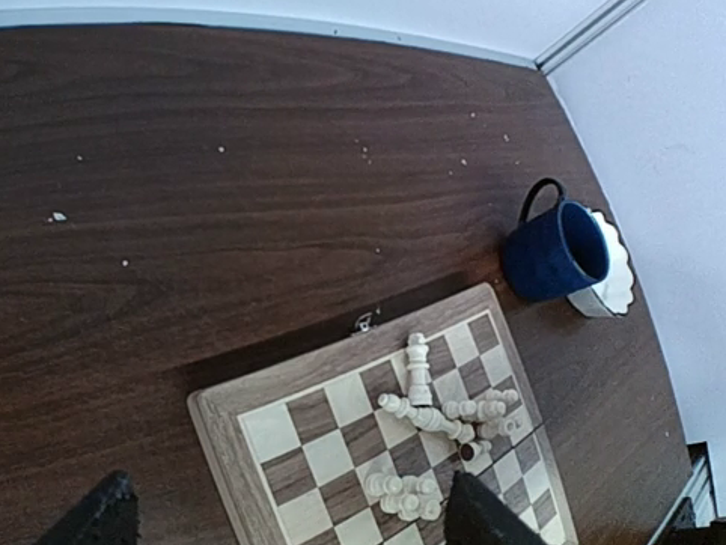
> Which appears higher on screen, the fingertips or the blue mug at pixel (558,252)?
The blue mug at pixel (558,252) is higher in the photo.
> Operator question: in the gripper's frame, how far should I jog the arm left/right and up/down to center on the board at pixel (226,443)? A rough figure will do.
The in-plane displacement from the gripper axis to the board at pixel (226,443) amounts to 4 cm left and 14 cm down.
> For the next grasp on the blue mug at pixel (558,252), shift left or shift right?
Should be right.
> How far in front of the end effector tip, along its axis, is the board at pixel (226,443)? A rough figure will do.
15 cm.
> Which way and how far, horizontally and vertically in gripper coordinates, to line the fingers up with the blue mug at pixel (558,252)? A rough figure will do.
The in-plane displacement from the gripper axis to the blue mug at pixel (558,252) amounts to 25 cm right and 10 cm down.
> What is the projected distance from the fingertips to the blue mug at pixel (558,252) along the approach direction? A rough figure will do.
Close to 32 cm.
